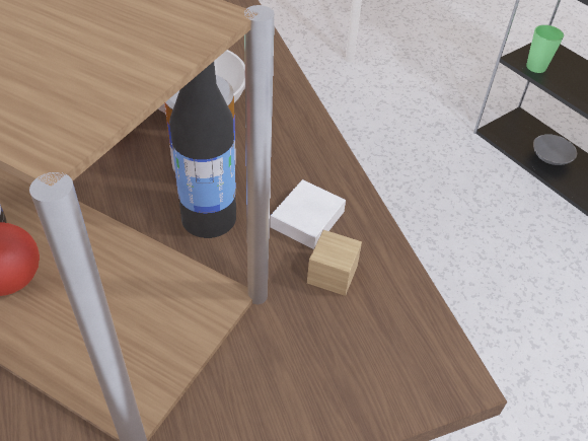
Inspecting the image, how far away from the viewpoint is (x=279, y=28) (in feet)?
7.154

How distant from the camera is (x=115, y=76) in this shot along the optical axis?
36.7 cm

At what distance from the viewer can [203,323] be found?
0.623 m

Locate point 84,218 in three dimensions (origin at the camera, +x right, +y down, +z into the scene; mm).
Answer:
(-224, -2, 703)

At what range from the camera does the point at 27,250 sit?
611mm

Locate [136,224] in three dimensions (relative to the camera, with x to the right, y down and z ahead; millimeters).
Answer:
(-170, 4, 709)

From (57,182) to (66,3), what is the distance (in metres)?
0.163

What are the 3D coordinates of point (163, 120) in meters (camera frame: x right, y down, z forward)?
(-0.165, -0.127, 0.825)

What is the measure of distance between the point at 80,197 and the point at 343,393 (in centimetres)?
36.4

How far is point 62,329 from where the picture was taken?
2.009ft

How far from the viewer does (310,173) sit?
2.536 feet

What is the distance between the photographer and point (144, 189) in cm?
74.5

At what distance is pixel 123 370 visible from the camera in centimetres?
43.5

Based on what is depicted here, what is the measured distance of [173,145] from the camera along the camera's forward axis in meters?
0.621
